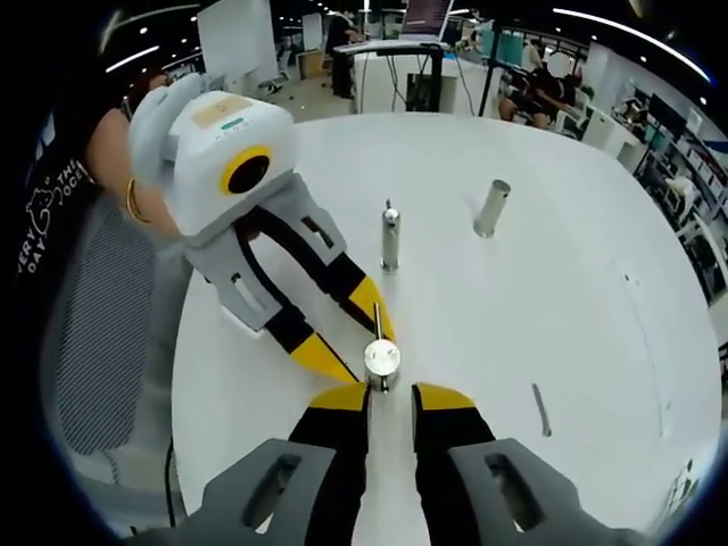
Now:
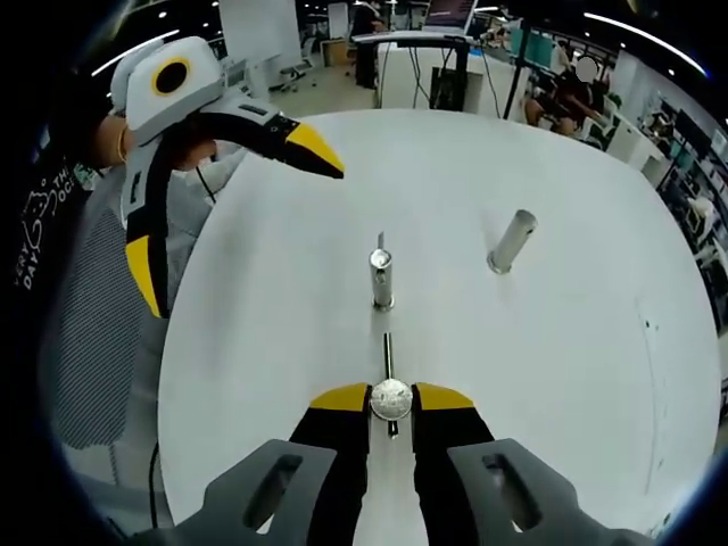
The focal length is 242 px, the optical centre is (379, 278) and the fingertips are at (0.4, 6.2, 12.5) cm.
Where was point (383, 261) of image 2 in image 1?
[394, 215]
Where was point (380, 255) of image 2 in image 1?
[391, 212]
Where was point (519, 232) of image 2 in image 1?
[497, 198]
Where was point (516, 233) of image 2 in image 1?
[495, 199]
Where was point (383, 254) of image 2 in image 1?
[393, 211]
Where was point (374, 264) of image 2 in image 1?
[387, 219]
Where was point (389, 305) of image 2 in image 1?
[396, 264]
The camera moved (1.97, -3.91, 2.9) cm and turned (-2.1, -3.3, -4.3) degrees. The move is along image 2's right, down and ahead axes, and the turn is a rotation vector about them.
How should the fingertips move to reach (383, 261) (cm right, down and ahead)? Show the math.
Match in image 1: (394, 215)
Lens distortion: small
Corrected for the turn = (394, 215) rotated by (2.1, 3.3, 4.3) degrees = (413, 207)
Disparity in y = 207 - 261 = -54 px
Pixels from centre = 207 - 278 = -71 px
Depth = (focal length * move down - pixels from centre * move ahead) / disparity = (242 * (-3.91) - (-71) * 2.9) / (-54) = (-946.22 - (-205.9)) / (-54) = -740.32 / (-54) = 13.7 cm
Right of the camera = (x - centre x) * depth / focal length = (383 - 379) * 13.7 / 242 = 0.2 cm
Down from the camera = (y - centre y) * depth / focal length = (261 - 278) * 13.7 / 242 = -1.0 cm
Offset = (right, down, depth) - fingertips = (0.2, -1.0, 13.7) - (0.4, 6.2, 12.5) = (-0.2, -7.2, 1.2) cm
Between the fingers? no
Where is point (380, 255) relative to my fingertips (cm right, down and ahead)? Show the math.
Match in image 1: (391, 212)
Lens distortion: small
Corrected for the turn = (391, 212) rotated by (2.1, 3.3, 4.3) degrees = (411, 204)
Disparity in y = 204 - 255 = -51 px
Pixels from centre = 204 - 278 = -74 px
Depth = (focal length * move down - pixels from centre * move ahead) / disparity = (242 * (-3.91) - (-74) * 2.9) / (-51) = (-946.22 - (-214.6)) / (-51) = -731.62 / (-51) = 14.3 cm
Right of the camera = (x - centre x) * depth / focal length = (380 - 379) * 14.3 / 242 = 0.1 cm
Down from the camera = (y - centre y) * depth / focal length = (255 - 278) * 14.3 / 242 = -1.4 cm
Offset = (right, down, depth) - fingertips = (0.1, -1.4, 14.3) - (0.4, 6.2, 12.5) = (-0.3, -7.6, 1.8) cm
Between the fingers? no
